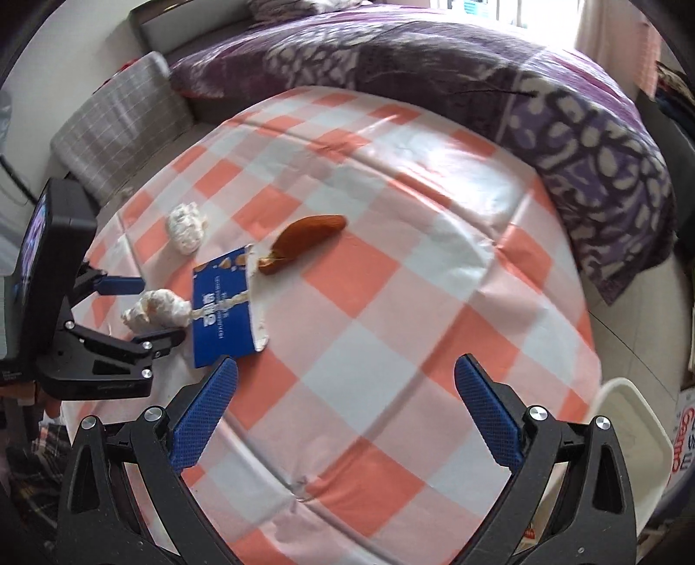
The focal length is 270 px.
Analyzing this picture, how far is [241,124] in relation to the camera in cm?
34.6

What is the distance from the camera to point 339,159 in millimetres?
257

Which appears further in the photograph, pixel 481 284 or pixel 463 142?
pixel 463 142

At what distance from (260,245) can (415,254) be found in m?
0.14

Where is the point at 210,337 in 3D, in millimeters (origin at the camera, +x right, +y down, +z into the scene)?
(-101, 39, 177)

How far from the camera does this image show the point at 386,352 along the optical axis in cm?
17.3

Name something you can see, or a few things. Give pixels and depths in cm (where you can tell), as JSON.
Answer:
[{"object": "peel", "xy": [304, 241], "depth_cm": 20.8}, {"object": "purple patterned bed", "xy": [478, 74], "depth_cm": 24.9}, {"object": "grey checked cushion", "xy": [117, 126]}, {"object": "white trash bin", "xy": [630, 452]}, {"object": "box", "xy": [224, 309], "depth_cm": 18.6}]

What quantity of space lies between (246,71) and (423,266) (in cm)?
71.3

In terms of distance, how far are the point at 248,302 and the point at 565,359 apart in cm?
24.8

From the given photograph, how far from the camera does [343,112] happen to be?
317mm

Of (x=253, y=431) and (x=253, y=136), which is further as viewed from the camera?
(x=253, y=136)

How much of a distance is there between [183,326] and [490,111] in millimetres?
431

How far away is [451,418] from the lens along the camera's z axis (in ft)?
0.48

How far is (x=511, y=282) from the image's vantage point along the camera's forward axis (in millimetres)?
183

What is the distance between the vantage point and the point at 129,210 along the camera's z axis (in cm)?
30.8

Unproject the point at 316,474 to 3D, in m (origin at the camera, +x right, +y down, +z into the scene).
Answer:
(-0.020, 0.124, 0.142)

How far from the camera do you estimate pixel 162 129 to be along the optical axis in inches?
36.05

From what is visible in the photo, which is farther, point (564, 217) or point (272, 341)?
point (564, 217)
